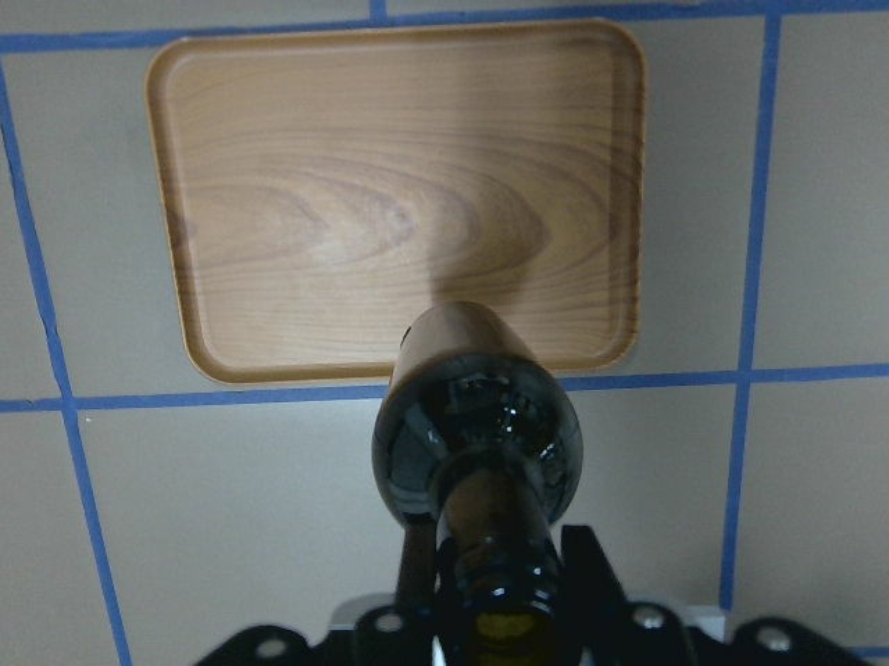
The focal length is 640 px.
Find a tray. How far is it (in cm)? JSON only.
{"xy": [356, 179], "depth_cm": 41.4}
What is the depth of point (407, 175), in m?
0.414
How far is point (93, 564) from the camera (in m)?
0.493
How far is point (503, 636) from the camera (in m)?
0.129
